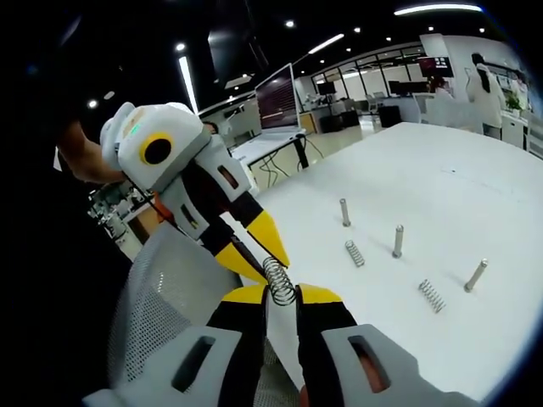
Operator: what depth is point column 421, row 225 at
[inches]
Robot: 9.8in, roughly.
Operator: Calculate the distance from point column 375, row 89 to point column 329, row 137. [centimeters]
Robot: 279.7cm or so.
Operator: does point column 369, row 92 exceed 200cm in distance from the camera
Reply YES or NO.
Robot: YES
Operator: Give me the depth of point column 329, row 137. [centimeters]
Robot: Around 426.3cm.
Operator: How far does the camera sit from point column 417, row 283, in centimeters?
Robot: I'd estimate 17.5cm.
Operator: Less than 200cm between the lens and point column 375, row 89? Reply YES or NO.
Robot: NO
